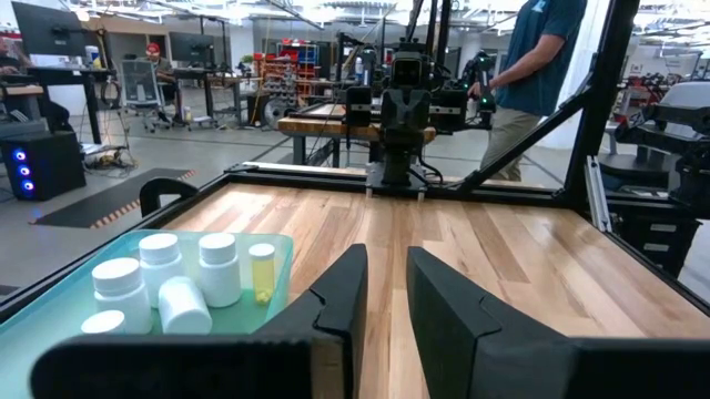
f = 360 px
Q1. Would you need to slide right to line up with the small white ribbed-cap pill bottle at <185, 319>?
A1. no

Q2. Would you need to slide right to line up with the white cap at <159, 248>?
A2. no

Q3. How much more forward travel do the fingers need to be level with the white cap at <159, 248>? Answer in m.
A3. 0.221

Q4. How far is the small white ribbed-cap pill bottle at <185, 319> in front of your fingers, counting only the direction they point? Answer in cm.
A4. 16.4

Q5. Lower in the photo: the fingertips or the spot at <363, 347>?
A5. the spot at <363, 347>

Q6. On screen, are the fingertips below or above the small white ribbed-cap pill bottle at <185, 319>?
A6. above

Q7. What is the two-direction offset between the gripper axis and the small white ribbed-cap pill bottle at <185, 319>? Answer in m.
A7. left 0.163 / down 0.149

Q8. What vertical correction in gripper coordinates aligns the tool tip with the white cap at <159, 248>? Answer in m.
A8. down 0.109

